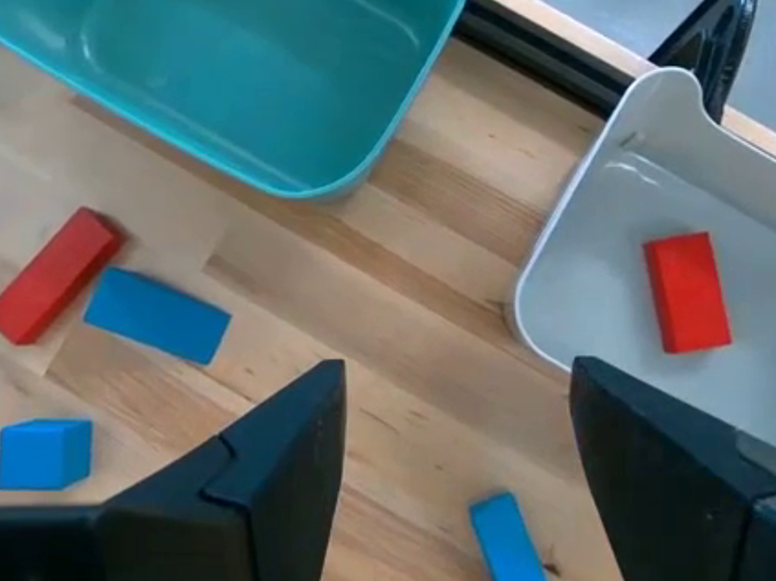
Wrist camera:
From the wrist camera's view, on which side of the gripper, right or left, could another object sit without sharing the blue cube at (x=44, y=444)'s side?
right
If the photo were mistakenly rotated 180 degrees and then flipped left-to-right, which side of centre would the blue cube at (x=44, y=444) be on, right or left?
left
If this photo were flipped horizontally, would the red block at (x=87, y=242) appear on the right or left side of the gripper?
right
Sweeping left in the camera image, does the gripper travel away from or toward the red block at (x=87, y=242)?
toward
If the arm reached for the image centre instead of the teal bin at (x=257, y=50), which way would it need to shift to reach the teal bin at (x=257, y=50), left or right?
left
